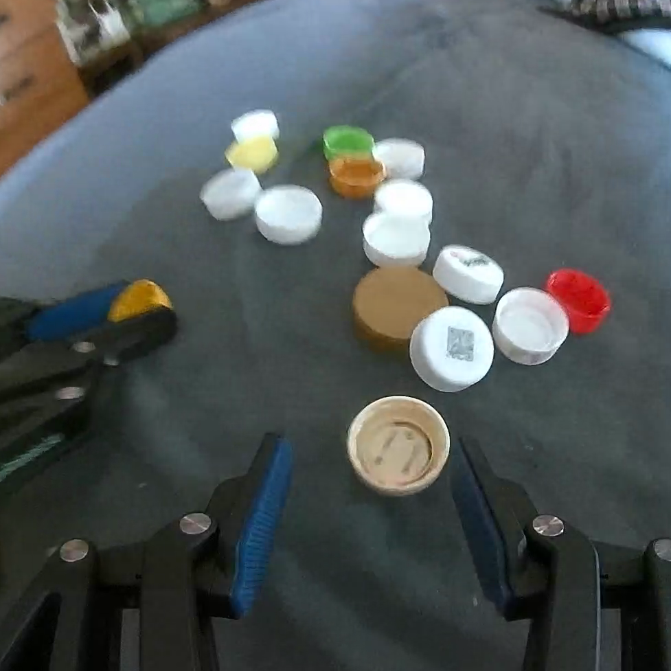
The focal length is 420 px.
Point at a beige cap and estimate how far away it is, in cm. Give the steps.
Pixel: (397, 444)
Endpoints: (398, 396), (398, 496)
Size in pixels = 496 − 396 = 100 px
Actual size ≈ 3.2 cm
Distance = focal length × actual size ÷ size in pixels = 420 × 3.2 ÷ 100 = 13.4 cm
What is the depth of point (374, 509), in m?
0.13
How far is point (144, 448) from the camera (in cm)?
14.2
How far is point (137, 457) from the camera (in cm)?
14.0
